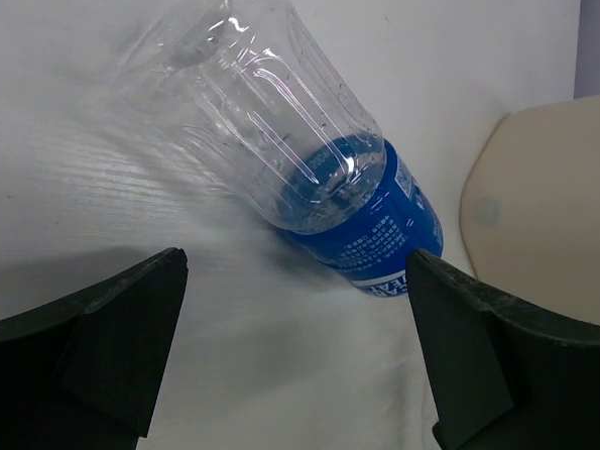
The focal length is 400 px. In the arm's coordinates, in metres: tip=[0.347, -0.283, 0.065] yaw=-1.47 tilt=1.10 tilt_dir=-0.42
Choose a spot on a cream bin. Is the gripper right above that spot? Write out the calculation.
Cream bin: at (552, 208)
Where the gripper would land: (218, 248)
Gap right in the picture ≈ 0.227 m
Gap up in the picture ≈ 0.018 m
Picture right, in the arm's axes = (cos(yaw), sin(yaw)) = (cos(-1.47), sin(-1.47)) = (0.101, -0.995)
Picture up, in the arm's axes = (-sin(yaw), cos(yaw)) = (0.995, 0.101)
Move = gap right * picture right + gap up * picture up = 0.227 * (0.101, -0.995) + 0.018 * (0.995, 0.101) = (0.041, -0.224) m
Goal = tip + move = (0.347, -0.283) + (0.041, -0.224) = (0.388, -0.507) m
Length of the move = sqrt(0.041^2 + (-0.224)^2) = 0.228 m
Lined up (within 0.02 m)? 0.228 >= 0.02, so no
